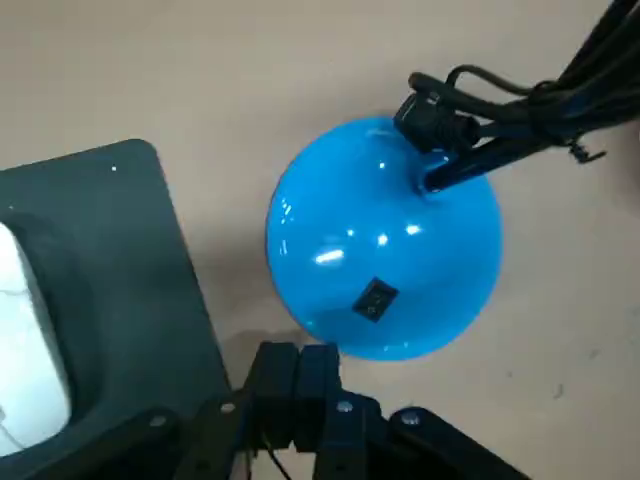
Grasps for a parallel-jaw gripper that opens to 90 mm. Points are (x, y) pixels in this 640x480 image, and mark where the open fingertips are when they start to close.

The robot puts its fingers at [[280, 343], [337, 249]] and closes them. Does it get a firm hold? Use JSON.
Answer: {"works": false, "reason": "misses"}

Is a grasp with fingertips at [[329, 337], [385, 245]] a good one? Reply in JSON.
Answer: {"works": true}

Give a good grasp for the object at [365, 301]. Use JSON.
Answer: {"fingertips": [[336, 277], [393, 313]]}

